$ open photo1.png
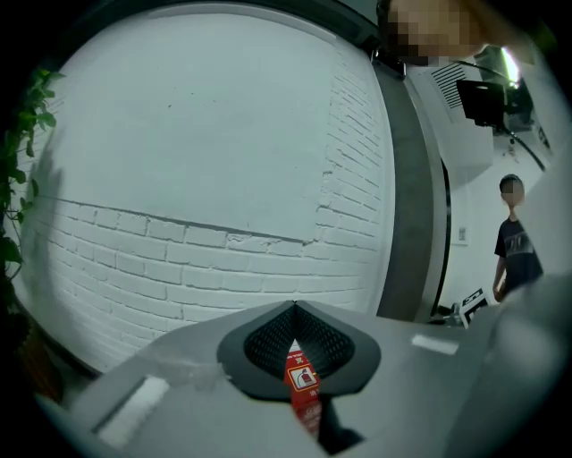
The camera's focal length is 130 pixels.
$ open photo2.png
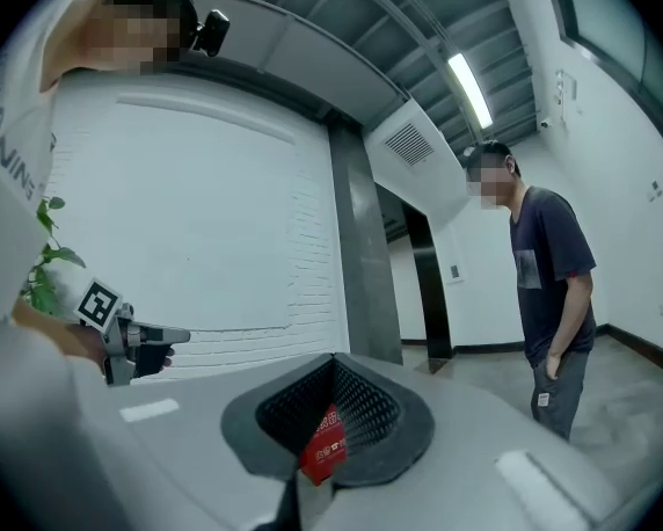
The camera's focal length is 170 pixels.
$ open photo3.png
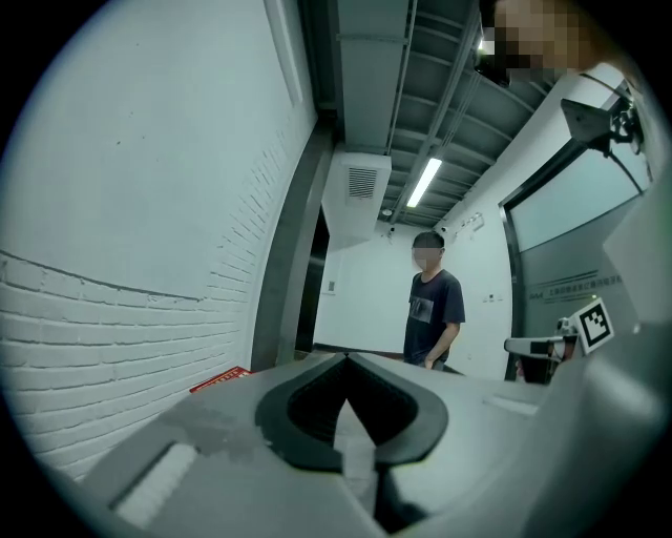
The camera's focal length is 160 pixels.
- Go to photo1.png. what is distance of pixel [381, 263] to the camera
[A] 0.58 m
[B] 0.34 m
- [A] 0.58 m
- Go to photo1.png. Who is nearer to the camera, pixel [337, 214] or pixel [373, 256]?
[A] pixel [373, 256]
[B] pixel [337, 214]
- [B] pixel [337, 214]
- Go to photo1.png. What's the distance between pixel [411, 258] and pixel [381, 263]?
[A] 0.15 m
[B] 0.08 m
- [A] 0.15 m
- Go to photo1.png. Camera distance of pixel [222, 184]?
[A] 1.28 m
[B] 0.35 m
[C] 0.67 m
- [B] 0.35 m
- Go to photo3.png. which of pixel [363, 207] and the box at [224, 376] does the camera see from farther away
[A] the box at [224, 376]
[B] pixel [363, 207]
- [B] pixel [363, 207]
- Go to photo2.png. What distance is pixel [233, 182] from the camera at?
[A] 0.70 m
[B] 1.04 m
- [B] 1.04 m
